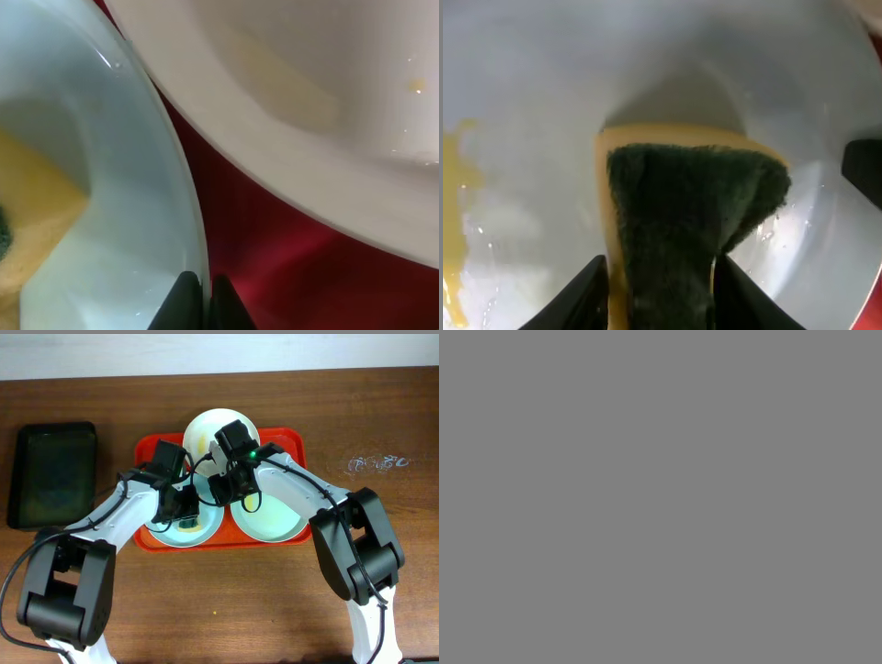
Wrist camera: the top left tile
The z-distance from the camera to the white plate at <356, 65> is 9.1 cm.
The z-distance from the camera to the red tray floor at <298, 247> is 10.2 cm.
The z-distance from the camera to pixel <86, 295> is 11.8 cm.
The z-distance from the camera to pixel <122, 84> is 10.4 cm.
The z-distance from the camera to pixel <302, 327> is 10.5 cm.
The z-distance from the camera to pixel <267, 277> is 10.5 cm.
